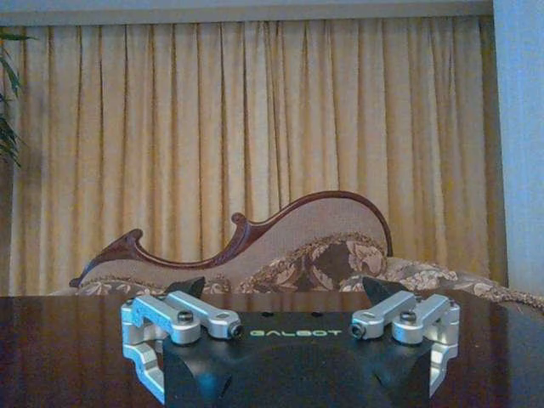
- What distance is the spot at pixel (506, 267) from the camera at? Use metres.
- 2.266 metres
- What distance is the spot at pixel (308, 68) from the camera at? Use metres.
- 2.395 metres
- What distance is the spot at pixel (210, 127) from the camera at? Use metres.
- 2.335 metres
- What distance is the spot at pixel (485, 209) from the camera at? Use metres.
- 2.307 metres
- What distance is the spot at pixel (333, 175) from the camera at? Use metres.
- 2.335 metres
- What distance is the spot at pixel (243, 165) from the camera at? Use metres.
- 2.293 metres
